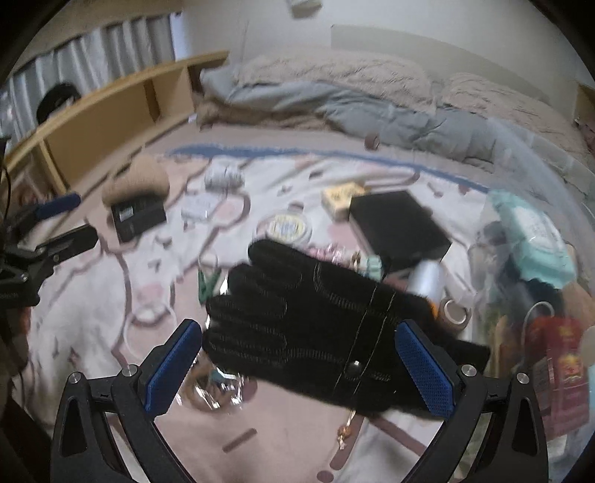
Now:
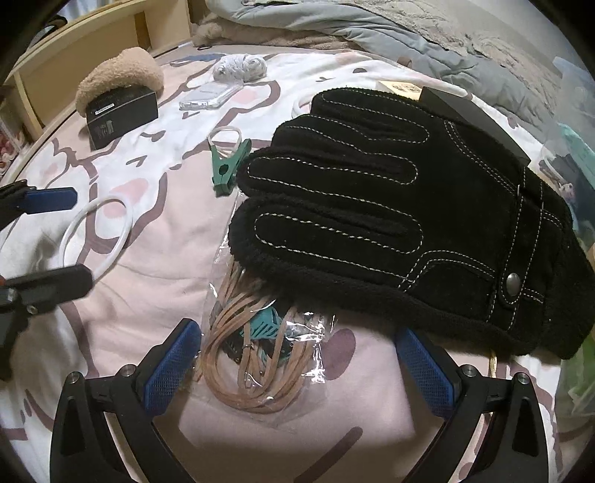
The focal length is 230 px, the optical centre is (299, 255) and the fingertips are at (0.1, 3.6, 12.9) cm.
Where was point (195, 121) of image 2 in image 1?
[191, 235]
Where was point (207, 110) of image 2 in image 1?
[200, 224]
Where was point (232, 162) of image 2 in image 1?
[208, 286]
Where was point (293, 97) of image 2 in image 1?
[257, 216]
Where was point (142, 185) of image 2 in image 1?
[160, 290]
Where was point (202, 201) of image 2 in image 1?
[194, 307]
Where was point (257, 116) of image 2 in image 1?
[231, 237]
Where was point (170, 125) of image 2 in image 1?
[175, 235]
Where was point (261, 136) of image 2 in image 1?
[230, 261]
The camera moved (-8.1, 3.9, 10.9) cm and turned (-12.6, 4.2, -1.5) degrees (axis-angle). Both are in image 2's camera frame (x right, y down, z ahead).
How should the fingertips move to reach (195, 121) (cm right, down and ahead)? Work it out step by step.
In image 1: (191, 235)
Lens distortion: too large to triangulate
Depth by eye ≈ 20.6 cm
Right of the camera ≈ -11.7 cm
Down from the camera ≈ -15.1 cm
Offset = (right, down, depth) - fingertips = (-11.7, -15.1, 20.6) - (0.1, 3.6, 12.9) = (-11.8, -18.7, 7.7) cm
If I closed now, would that point be between the fingertips? no
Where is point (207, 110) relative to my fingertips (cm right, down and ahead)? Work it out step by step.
In image 1: (200, 224)
Lens distortion: too large to triangulate
Depth by eye ≈ 21.8 cm
Right of the camera ≈ -11.0 cm
Down from the camera ≈ -17.3 cm
Offset = (right, down, depth) - fingertips = (-11.0, -17.3, 21.8) - (0.1, 3.6, 12.9) = (-11.1, -20.9, 8.9) cm
If I closed now, would that point be between the fingertips? no
